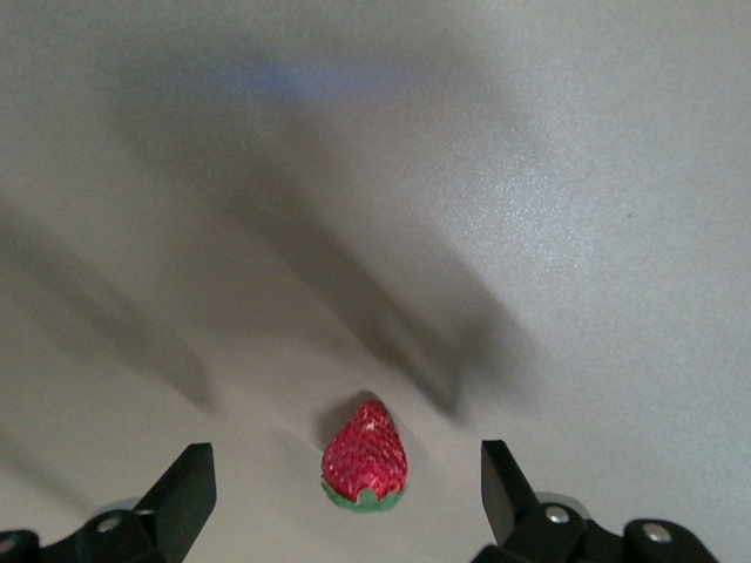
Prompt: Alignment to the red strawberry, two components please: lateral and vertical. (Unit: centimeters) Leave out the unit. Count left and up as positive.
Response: [-0.6, -0.1]

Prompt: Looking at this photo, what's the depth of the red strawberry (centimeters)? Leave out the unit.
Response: 15.6

